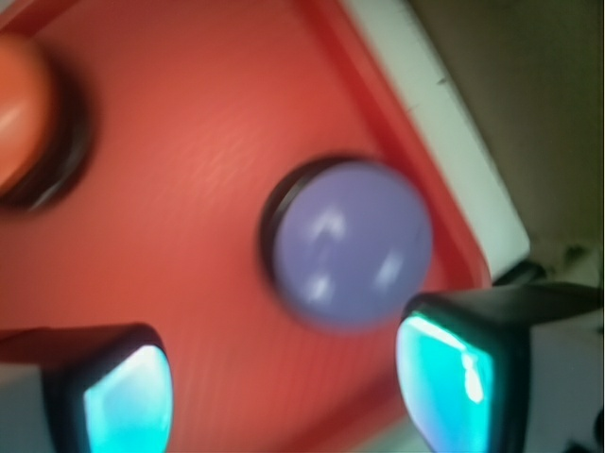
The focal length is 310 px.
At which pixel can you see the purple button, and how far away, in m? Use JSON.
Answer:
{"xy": [352, 243], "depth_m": 0.134}

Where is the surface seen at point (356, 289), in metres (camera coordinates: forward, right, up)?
(0.136, 0.030, -0.026)

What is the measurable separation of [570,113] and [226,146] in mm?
168

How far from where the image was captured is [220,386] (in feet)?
0.562

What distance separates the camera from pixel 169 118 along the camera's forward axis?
16.1 cm

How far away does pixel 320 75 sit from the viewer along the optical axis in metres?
0.170

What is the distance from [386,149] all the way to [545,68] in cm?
8.2

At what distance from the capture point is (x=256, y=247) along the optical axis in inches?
6.66

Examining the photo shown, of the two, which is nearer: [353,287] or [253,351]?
[353,287]

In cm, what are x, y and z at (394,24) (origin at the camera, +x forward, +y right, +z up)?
(17.3, 6.2, 12.0)

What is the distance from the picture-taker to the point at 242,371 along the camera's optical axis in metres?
0.172

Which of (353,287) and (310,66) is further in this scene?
(310,66)

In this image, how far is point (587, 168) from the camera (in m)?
0.135

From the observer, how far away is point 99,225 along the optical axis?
15.9 centimetres

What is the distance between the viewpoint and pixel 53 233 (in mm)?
157

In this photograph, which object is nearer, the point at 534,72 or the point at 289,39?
the point at 534,72

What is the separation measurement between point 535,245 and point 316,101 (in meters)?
0.164

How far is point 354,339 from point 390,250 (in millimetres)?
68
